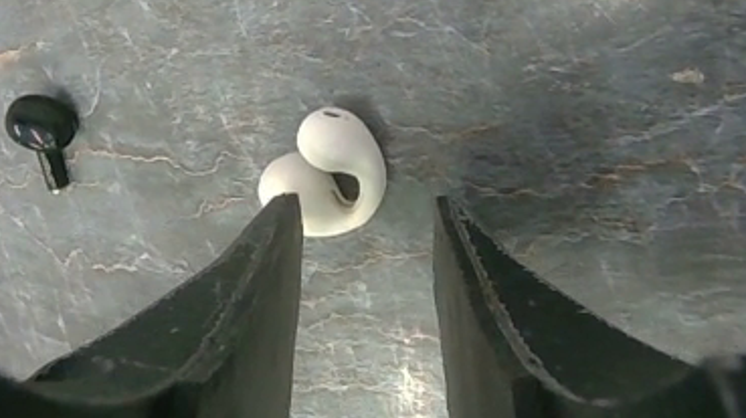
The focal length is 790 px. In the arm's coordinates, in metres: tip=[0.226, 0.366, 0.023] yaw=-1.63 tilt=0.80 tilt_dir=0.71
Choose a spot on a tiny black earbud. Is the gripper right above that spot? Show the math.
Tiny black earbud: pixel (43, 124)
Spot straight below the gripper: (398, 196)
Gap right in the picture: about -0.110 m
Gap up in the picture: about -0.005 m (measured in the arm's xy plane; from this camera angle, the point appears above the landing spot)
Picture right, in the arm's axes = (cos(yaw), sin(yaw)) = (cos(-1.63), sin(-1.63)) = (-0.059, -0.998)
Picture up, in the arm's axes = (-sin(yaw), cos(yaw)) = (0.998, -0.059)
Move = gap right * picture right + gap up * picture up = -0.110 * (-0.059, -0.998) + (-0.005) * (0.998, -0.059) = (0.001, 0.110) m
Goal = tip + move = (0.226, 0.366) + (0.001, 0.110) = (0.227, 0.476) m
Distance to move = sqrt(0.001^2 + 0.110^2) = 0.110 m
Lined up (within 0.02 m)? 0.110 >= 0.02, so no
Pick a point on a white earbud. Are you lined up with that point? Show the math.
White earbud: pixel (334, 142)
Spot straight below the gripper: (398, 196)
Gap right in the picture: about -0.012 m
Gap up in the picture: about 0.011 m
Picture right, in the arm's axes = (cos(yaw), sin(yaw)) = (cos(-1.63), sin(-1.63)) = (-0.059, -0.998)
Picture up, in the arm's axes = (-sin(yaw), cos(yaw)) = (0.998, -0.059)
Move = gap right * picture right + gap up * picture up = -0.012 * (-0.059, -0.998) + 0.011 * (0.998, -0.059) = (0.012, 0.011) m
Goal = tip + move = (0.226, 0.366) + (0.012, 0.011) = (0.238, 0.377) m
Distance to move = sqrt(0.012^2 + 0.011^2) = 0.016 m
Lined up (within 0.02 m)? 0.016 < 0.02, so yes
